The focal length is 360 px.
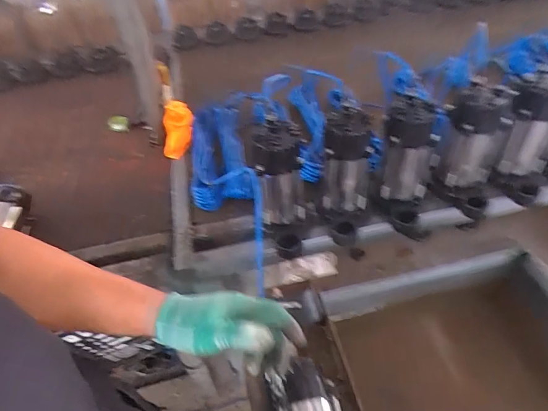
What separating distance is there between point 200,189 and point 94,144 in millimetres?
586

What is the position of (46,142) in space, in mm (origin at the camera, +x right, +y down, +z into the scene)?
(-778, -217, 1246)

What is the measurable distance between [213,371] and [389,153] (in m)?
1.003

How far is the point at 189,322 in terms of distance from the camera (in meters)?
0.397

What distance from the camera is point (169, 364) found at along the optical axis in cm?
135.8

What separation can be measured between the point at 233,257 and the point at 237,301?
1.118 ft

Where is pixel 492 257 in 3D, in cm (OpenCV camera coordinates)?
(41.6, 10.0, 69.4)

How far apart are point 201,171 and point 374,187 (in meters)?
0.387

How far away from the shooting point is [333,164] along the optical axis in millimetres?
688

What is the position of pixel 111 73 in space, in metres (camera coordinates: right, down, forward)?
(-0.528, -0.426, 1.180)

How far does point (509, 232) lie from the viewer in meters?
1.641

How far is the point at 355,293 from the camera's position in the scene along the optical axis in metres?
0.700

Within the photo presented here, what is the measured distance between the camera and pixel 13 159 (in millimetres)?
1252

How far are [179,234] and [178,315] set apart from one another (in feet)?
1.342

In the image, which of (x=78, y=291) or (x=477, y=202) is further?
(x=477, y=202)

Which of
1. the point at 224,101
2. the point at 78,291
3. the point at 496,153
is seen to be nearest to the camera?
the point at 78,291

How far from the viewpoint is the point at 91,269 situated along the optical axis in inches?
16.55

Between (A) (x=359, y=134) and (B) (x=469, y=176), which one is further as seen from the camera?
(B) (x=469, y=176)

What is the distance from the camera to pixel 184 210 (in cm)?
83.2

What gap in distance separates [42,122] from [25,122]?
0.065 metres

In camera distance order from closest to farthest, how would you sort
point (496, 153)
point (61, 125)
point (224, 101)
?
point (496, 153) < point (224, 101) < point (61, 125)

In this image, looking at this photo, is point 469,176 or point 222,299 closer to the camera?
point 222,299

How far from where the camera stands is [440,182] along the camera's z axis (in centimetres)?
81.3
